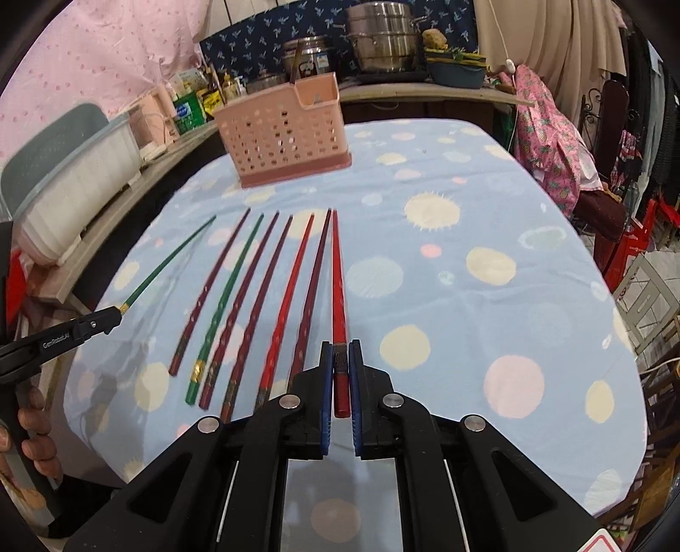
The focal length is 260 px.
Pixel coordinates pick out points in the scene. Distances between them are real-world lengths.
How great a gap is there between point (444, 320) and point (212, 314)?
0.676 ft

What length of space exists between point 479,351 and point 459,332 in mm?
21

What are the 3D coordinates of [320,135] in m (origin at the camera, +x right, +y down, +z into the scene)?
(-0.030, -0.212, 0.330)

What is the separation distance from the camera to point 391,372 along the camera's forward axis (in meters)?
0.167

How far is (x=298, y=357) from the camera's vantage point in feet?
0.613

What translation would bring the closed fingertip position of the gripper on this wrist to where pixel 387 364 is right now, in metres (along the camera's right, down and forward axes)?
(0.030, 0.017, 0.042)

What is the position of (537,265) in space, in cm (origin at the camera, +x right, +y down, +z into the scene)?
(17.9, -1.8, 19.3)

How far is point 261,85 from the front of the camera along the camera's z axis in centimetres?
83.3

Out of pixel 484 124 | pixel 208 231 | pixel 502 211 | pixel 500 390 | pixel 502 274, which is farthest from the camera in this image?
pixel 484 124

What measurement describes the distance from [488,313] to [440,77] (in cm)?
93.4

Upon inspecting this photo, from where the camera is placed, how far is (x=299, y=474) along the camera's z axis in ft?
0.432

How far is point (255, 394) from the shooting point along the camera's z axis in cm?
17.3

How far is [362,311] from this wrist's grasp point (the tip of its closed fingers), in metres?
0.078

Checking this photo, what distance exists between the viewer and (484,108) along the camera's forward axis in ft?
2.267

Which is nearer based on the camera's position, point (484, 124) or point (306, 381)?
point (306, 381)

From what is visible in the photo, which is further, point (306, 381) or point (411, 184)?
point (411, 184)

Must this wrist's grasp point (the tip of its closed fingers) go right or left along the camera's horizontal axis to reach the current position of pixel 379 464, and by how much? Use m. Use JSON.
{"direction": "right", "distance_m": 0.021}

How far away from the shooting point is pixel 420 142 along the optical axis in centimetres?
39.2

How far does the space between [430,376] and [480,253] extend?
0.409 feet

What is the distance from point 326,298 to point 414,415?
6.22 inches

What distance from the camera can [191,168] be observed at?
72.9cm

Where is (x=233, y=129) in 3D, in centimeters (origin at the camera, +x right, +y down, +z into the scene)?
(-16.0, -23.1, 31.7)

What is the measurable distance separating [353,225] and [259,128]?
213mm

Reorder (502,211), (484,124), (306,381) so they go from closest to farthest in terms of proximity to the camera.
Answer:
(306,381)
(502,211)
(484,124)

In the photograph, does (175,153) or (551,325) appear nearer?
(551,325)

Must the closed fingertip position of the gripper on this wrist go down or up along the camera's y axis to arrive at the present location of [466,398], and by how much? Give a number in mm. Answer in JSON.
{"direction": "down", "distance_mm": 35}

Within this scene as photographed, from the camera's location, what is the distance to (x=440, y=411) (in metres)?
0.143
